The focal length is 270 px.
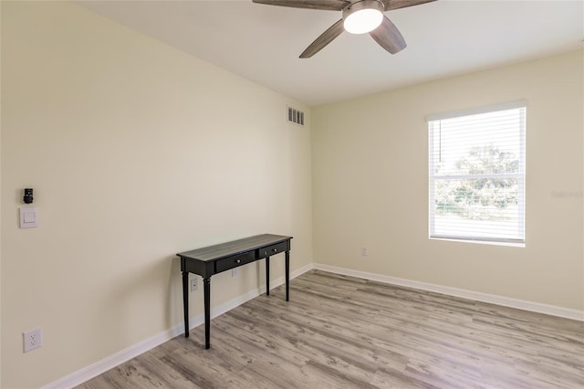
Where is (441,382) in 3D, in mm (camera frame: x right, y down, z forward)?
(1029, 1293, 1890)

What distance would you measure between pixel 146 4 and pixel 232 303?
283cm

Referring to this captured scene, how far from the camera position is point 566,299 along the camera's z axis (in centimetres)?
276

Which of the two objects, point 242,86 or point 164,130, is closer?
point 164,130

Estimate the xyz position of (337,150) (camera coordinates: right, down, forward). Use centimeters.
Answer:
(70, -68, 422)

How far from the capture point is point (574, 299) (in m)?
2.72

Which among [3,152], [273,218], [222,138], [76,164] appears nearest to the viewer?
[3,152]

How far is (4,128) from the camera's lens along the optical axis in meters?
1.62

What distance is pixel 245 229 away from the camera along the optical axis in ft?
10.8

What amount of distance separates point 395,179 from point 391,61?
151 centimetres

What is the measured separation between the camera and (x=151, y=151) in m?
2.37

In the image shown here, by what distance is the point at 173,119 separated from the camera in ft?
8.32

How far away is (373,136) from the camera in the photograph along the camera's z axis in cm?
388

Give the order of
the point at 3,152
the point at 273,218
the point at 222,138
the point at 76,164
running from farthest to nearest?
the point at 273,218
the point at 222,138
the point at 76,164
the point at 3,152

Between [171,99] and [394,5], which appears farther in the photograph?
[171,99]

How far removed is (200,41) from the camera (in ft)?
7.95

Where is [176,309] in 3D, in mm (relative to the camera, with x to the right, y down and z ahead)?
(-1069, 1061, 2539)

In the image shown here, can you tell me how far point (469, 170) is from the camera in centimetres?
327

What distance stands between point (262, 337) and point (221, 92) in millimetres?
2494

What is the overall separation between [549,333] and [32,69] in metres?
4.50

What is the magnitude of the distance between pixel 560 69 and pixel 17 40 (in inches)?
177

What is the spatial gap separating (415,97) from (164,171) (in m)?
3.11
